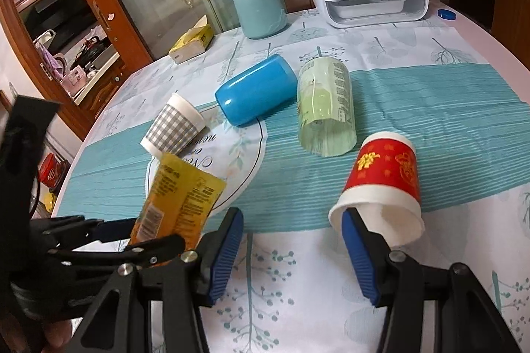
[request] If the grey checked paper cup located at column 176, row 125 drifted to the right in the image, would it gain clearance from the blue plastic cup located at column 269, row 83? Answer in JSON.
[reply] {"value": "no"}
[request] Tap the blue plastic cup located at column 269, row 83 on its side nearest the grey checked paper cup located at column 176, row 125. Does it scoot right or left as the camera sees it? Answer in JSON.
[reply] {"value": "right"}
